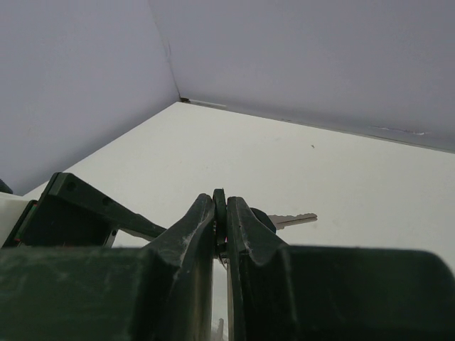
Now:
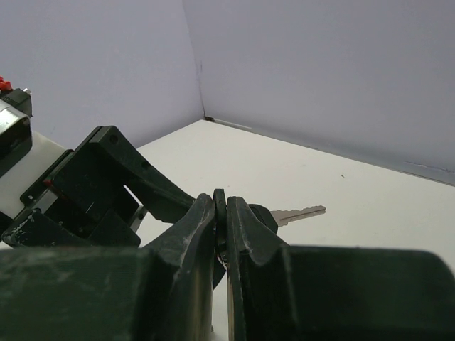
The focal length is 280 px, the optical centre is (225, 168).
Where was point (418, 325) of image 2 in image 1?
on the gripper
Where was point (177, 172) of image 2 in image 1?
[158, 160]
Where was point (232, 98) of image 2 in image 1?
[204, 78]
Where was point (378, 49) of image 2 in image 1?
[336, 20]
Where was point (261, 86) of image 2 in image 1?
[231, 64]
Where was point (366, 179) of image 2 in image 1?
[335, 147]
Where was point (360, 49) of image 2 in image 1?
[319, 21]
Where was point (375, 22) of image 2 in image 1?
out of view
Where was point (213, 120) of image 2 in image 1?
[189, 101]
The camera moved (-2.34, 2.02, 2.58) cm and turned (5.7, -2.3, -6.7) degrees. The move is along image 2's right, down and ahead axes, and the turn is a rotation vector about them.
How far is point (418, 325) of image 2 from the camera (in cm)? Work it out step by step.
In image 1: it moves with the camera, so can't triangulate
Depth by eye ≈ 2.9 cm
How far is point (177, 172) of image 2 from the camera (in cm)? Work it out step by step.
In image 1: (158, 160)
Lens distortion: small
Corrected for the turn = (158, 160) rotated by (-5.7, 2.3, 6.7) degrees = (169, 181)
Shift in y = 181 - 172 = 9 px, too small to triangulate
Depth by eye ≈ 64.6 cm
